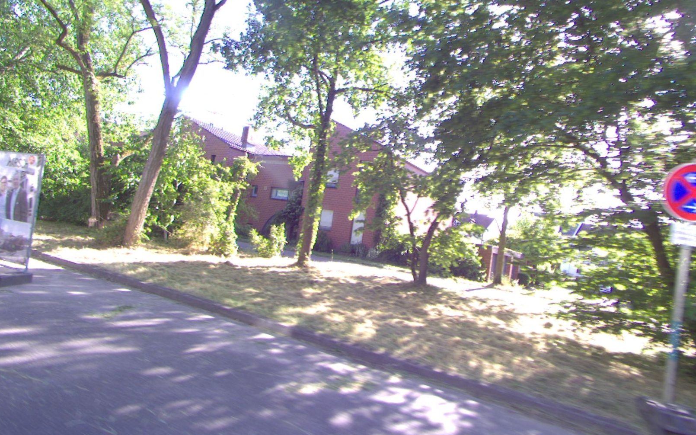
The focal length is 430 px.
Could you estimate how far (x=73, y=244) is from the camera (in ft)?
38.6

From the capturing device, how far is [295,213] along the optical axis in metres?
27.6

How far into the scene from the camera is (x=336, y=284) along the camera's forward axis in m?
11.6

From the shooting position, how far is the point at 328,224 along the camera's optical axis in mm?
26225

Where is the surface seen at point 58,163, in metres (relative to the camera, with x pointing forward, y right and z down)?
(21.66, -14.07, -2.54)

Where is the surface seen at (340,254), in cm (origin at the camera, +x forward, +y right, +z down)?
(2413, -40, 205)

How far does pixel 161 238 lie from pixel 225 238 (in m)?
4.85

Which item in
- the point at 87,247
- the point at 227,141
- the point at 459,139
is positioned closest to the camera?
the point at 459,139

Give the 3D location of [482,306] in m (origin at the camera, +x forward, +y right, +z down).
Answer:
(11.25, 3.62, 2.31)

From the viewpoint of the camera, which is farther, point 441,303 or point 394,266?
point 394,266

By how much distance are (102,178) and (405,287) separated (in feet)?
37.8

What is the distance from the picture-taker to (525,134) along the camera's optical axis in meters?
5.54

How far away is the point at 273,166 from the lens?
104 ft

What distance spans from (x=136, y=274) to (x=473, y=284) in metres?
13.5

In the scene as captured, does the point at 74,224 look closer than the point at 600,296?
No

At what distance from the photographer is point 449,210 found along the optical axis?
31.4ft

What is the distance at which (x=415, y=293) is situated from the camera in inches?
448

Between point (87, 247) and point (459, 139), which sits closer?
point (459, 139)

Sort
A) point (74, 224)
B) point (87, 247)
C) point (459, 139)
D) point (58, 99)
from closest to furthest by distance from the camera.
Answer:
point (459, 139)
point (87, 247)
point (74, 224)
point (58, 99)

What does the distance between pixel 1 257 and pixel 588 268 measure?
11270 millimetres

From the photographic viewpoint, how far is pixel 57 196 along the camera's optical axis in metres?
18.7

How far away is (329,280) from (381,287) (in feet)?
4.97

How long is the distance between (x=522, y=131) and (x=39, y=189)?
7.38 m
